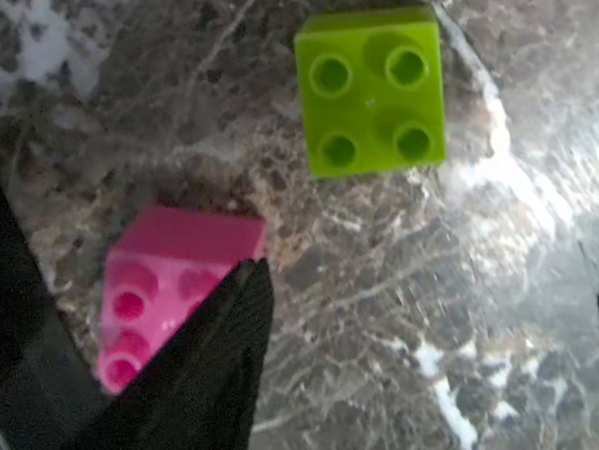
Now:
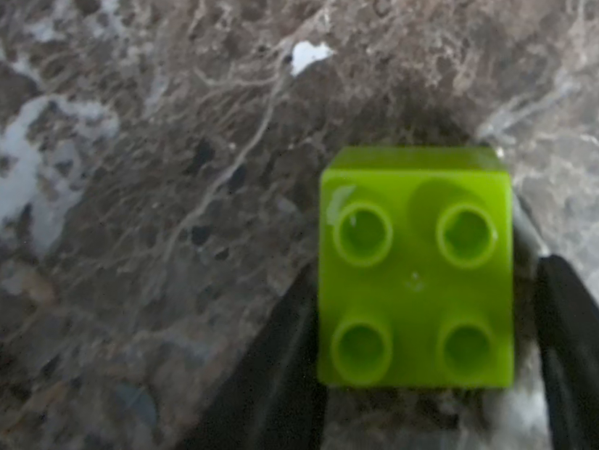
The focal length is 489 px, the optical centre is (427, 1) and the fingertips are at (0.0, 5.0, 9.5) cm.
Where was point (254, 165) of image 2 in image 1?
[252, 20]
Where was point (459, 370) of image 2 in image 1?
[409, 158]
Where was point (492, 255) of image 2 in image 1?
[427, 80]
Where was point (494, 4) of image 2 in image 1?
out of view
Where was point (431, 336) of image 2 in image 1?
[388, 138]
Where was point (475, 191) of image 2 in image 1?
[412, 37]
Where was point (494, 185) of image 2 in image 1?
[427, 32]
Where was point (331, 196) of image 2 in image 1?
[303, 51]
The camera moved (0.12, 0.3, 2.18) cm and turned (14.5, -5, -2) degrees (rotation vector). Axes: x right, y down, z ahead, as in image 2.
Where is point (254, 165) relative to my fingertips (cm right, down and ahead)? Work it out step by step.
Match in image 1: (252, 20)
Lens distortion: small
Corrected for the turn = (252, 20) rotated by (-14.5, 5, 2) degrees = (290, 140)
Shift in x = 290 - 254 = 36 px
Pixels from centre = 290 - 427 = -137 px
Depth = (focal length · move right - pixels from centre · move ahead) / shift = (489 · 0.12 - (-137) · 2.18) / 36 = (58.68 - (-298.66)) / 36 = 357.34 / 36 = 9.9 cm
Right of the camera ≈ -3.5 cm
Down from the camera ≈ 3.1 cm
From the fingertips = (right, down, depth) - fingertips = (-3.5, 3.1, 9.9) - (0.0, 5.0, 9.5) = (-3.5, -1.9, 0.4) cm
Would the fingertips close on that exact spot? maybe
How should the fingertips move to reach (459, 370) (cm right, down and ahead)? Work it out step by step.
Match in image 1: (409, 158)
Lens distortion: small, but non-square pixels can throw off triangulation
Depth ≈ 7.5 cm
Right of the camera ≈ 0.5 cm
Down from the camera ≈ 5.3 cm
From the fingertips = (right, down, depth) - fingertips = (0.5, 5.3, 7.5) - (0.0, 5.0, 9.5) = (0.5, 0.3, -2.0) cm
Would the fingertips close on that exact spot? yes
